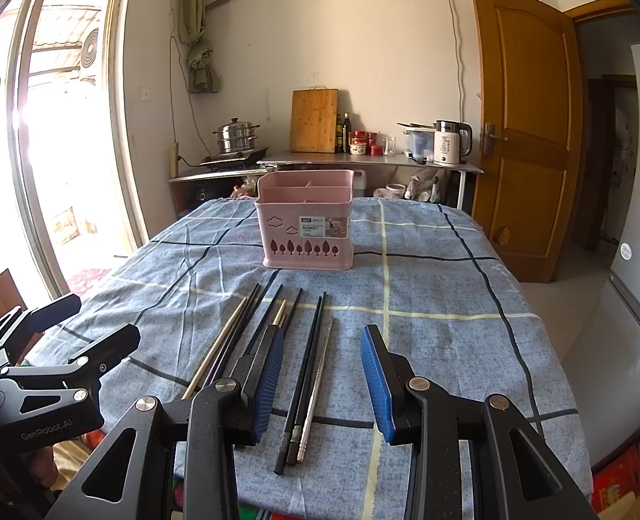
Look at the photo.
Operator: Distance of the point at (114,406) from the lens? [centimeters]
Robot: Its depth is about 19.5cm.
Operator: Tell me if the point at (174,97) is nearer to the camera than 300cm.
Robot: yes
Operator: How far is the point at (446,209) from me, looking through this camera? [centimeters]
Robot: I'd estimate 64.6cm.
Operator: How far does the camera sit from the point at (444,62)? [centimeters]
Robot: Approximately 127.3cm.
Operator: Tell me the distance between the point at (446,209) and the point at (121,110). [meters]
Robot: ~1.645m
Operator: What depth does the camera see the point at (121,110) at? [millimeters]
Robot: Somewhere near 1036mm.
